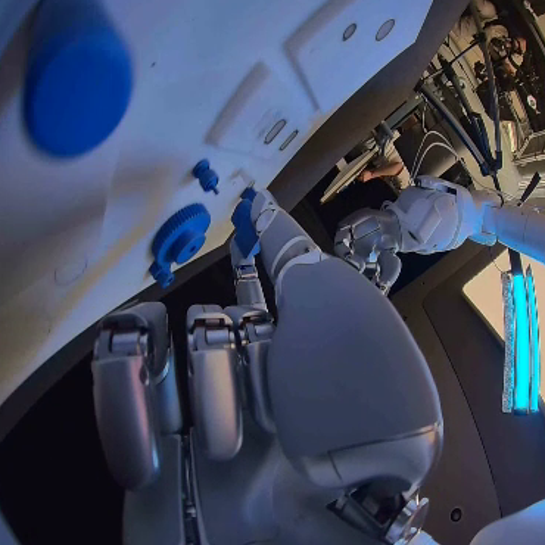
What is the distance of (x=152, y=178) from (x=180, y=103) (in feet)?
0.134

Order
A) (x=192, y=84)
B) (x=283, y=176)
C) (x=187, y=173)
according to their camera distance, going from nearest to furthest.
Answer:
(x=192, y=84), (x=187, y=173), (x=283, y=176)

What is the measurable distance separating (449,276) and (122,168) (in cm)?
293.2

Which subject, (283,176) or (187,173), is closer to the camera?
(187,173)

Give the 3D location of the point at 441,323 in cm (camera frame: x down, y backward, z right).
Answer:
(39.7, -152.3, 170.6)

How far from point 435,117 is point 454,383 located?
157.3 cm

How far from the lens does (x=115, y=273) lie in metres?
0.131

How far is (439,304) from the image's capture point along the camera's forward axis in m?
1.722

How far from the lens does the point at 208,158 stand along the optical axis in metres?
0.130

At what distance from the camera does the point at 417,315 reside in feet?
6.184

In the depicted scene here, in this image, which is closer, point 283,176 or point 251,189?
point 251,189

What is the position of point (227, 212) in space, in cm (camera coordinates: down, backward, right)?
(-6.0, -24.3, -5.7)

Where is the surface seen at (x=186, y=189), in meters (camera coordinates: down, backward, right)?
(-0.050, -0.138, -0.065)

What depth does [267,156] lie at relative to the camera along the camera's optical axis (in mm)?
182

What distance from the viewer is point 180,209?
15.1 centimetres

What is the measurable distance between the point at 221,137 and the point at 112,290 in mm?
137

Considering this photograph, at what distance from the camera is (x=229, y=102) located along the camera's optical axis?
3.88 inches

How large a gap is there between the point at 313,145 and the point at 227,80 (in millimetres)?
220

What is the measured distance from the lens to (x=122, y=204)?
9.3 centimetres

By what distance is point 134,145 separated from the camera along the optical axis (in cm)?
7.2

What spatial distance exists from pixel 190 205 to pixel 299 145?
0.494ft

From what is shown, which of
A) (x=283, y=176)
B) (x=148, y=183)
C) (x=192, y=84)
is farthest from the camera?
(x=283, y=176)

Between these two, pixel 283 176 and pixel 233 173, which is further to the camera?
pixel 283 176
